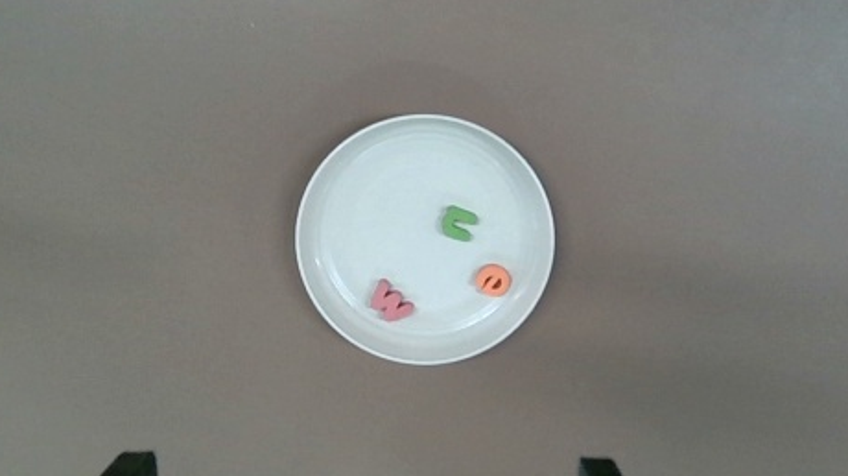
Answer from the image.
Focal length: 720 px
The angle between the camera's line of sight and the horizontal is 76°.
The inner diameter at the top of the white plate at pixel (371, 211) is 18.8 centimetres.
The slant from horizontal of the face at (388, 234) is 2°.
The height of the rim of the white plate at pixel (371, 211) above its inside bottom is 1.7 centimetres.
